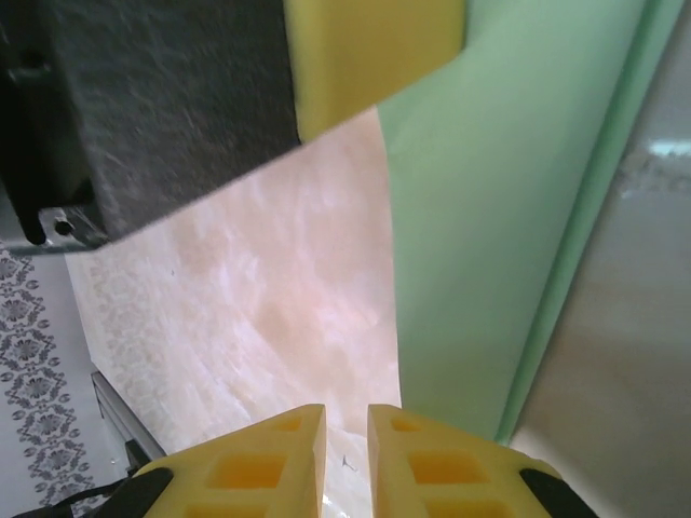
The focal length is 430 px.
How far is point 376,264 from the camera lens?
11.5 centimetres

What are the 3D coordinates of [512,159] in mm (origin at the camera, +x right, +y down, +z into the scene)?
(32, -20, 80)

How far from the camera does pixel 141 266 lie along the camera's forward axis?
0.287m

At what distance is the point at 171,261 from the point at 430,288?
0.182 m

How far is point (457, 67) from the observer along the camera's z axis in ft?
0.276

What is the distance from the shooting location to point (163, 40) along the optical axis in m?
0.045

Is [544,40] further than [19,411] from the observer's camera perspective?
No

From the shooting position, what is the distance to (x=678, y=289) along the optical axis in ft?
0.214

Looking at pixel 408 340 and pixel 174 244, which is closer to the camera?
pixel 408 340

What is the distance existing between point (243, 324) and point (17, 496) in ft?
2.139

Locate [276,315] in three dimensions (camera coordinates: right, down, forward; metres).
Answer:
(-0.026, 0.020, 0.162)

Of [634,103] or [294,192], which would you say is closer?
[634,103]

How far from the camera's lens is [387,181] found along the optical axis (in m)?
0.106

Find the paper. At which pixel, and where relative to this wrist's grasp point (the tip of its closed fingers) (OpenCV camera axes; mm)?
(486, 239), offset (29, -40, -5)

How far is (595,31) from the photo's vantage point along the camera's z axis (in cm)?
6.6

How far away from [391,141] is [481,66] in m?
0.027

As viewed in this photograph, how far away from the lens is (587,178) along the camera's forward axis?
0.071 metres

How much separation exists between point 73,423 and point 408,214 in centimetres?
70.0
